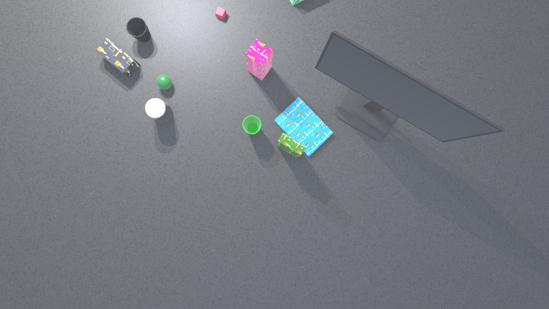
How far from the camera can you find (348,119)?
143.1 cm

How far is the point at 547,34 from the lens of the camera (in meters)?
1.485

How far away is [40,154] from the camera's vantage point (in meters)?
1.398

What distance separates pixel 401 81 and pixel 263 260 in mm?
829

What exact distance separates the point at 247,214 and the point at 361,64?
705 millimetres

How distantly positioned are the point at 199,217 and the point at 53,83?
77.9 cm

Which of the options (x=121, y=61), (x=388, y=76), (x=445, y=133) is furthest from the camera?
(x=121, y=61)

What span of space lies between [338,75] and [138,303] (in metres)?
1.127

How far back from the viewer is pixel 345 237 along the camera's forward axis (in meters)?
1.415

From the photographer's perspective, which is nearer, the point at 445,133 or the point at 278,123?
the point at 445,133

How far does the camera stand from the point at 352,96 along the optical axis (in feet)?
4.714

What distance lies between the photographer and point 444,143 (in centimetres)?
144.7

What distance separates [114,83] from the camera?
1.422 metres

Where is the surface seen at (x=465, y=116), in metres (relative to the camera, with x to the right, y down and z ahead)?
(0.533, -0.105, 1.008)

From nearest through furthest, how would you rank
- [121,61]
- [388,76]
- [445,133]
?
1. [388,76]
2. [445,133]
3. [121,61]

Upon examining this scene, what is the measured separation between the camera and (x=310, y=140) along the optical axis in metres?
1.417

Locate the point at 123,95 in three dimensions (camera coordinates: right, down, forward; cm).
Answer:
(-59.4, -23.0, 142.0)

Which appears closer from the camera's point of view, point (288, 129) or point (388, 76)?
point (388, 76)

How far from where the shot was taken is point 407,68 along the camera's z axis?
57.48 inches

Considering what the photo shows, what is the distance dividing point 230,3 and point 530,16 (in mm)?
1234

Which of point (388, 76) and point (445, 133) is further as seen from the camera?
point (445, 133)

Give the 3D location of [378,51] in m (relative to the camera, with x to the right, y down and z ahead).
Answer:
(0.420, -0.415, 1.460)

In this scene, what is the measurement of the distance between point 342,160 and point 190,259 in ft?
2.323
